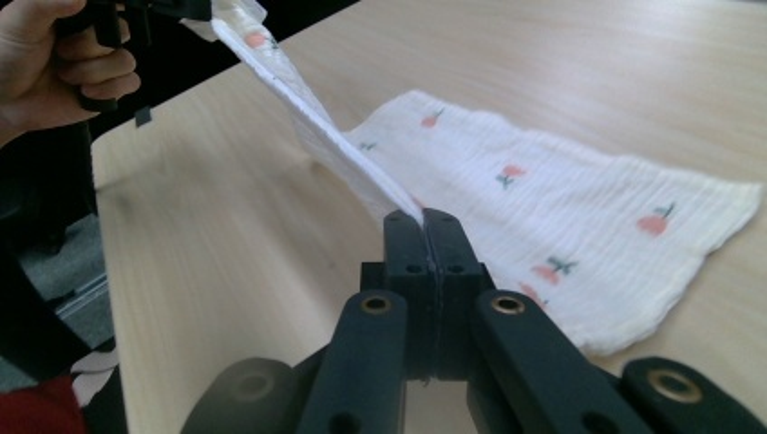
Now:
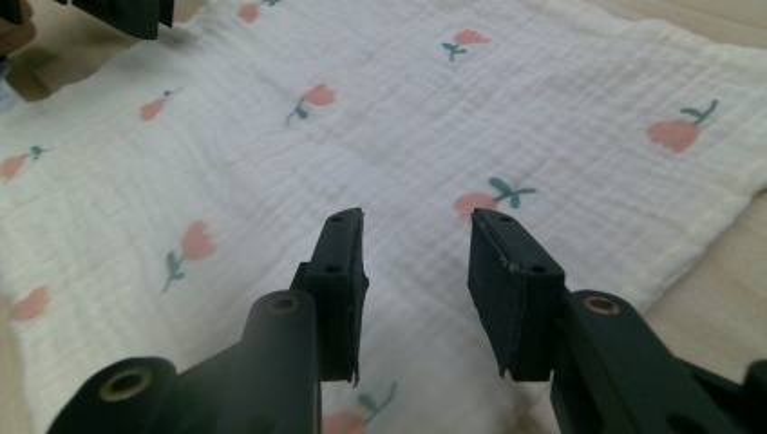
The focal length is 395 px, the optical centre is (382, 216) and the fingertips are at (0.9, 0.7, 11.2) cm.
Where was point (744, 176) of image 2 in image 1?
[697, 246]
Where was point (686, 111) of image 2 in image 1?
[657, 210]
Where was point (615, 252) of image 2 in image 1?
[633, 294]
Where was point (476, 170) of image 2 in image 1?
[538, 253]
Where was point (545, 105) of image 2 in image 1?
[571, 211]
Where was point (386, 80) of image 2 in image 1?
[464, 203]
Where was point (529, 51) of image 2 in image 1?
[553, 177]
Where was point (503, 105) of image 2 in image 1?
[545, 213]
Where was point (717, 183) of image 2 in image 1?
[683, 251]
